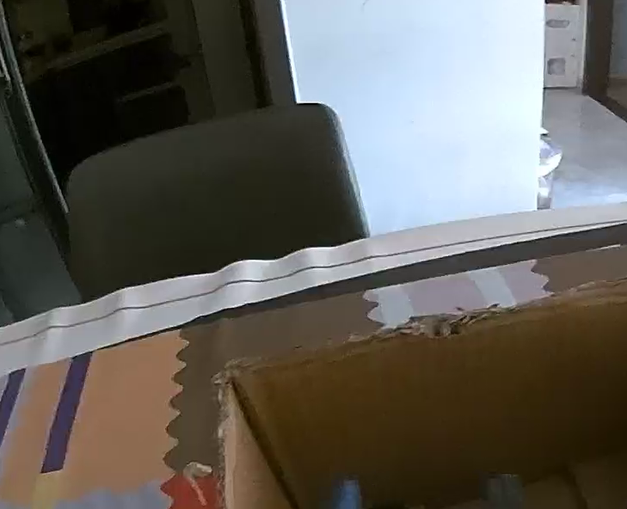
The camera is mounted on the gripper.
Query: Please report the distance between the lens and point (624, 293).
A. 41.1 centimeters
B. 28.0 centimeters
C. 19.0 centimeters
Result: C
Query: How much greater is the camera distance to point (222, 279) than to point (241, 460)?
A. 15.1 centimeters
B. 35.0 centimeters
C. 53.1 centimeters
D. 23.0 centimeters
Result: B
Query: Checking: how far is point (582, 40) from my camera right now?
A. 152.2 centimeters
B. 289.4 centimeters
C. 1046.1 centimeters
D. 550.2 centimeters
Result: B
